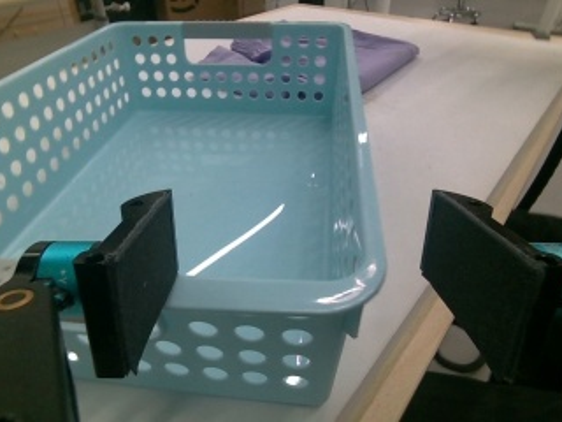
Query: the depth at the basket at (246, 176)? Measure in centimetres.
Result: About 29.5 cm.
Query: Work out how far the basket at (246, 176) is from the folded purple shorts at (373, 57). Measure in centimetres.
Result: About 27.7 cm.
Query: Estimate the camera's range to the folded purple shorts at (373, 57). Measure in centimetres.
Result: About 47.1 cm.
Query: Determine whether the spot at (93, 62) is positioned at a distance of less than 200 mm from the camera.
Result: No.
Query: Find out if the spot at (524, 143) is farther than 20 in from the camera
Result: No.
